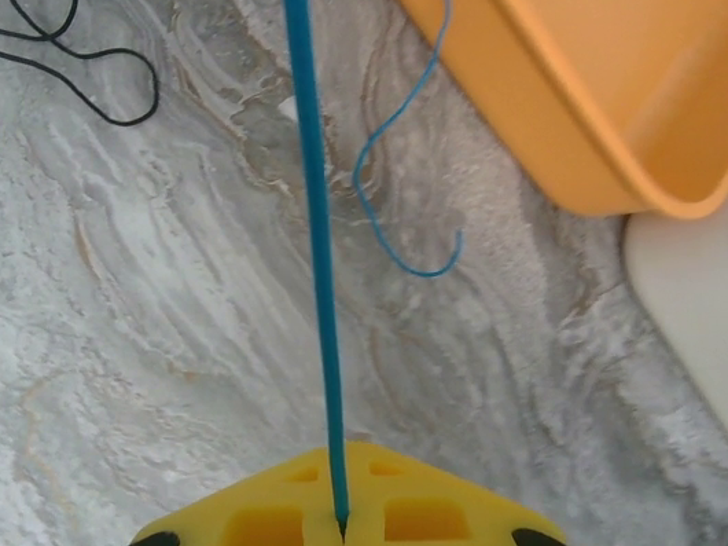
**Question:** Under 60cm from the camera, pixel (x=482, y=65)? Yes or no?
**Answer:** Yes.

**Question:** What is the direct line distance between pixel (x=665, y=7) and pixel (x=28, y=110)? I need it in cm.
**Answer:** 41.3cm.

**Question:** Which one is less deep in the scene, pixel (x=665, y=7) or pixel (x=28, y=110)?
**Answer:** Pixel (x=28, y=110).

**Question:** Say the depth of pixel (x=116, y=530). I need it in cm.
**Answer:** 19.2cm.

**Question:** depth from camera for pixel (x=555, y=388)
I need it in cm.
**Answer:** 30.7cm.

